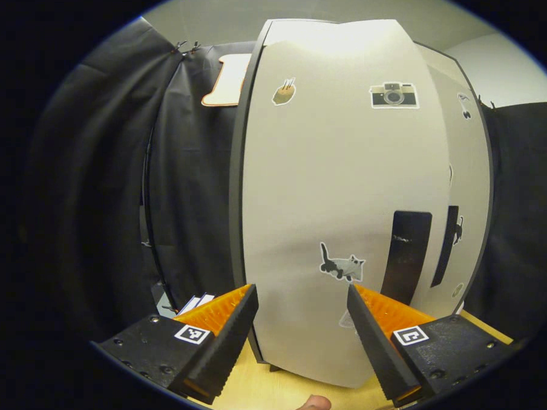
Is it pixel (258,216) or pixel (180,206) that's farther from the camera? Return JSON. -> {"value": "pixel (180,206)"}
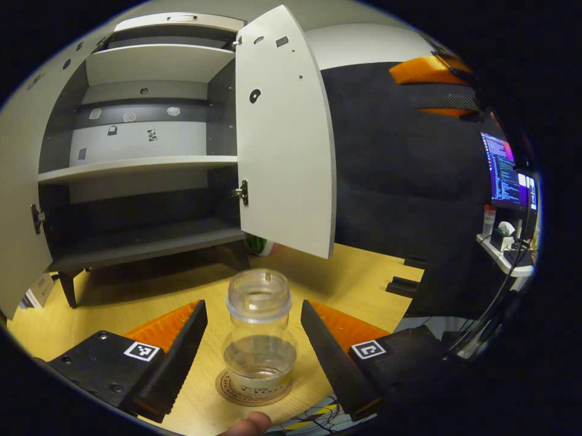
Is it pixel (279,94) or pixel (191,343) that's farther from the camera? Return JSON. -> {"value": "pixel (279,94)"}
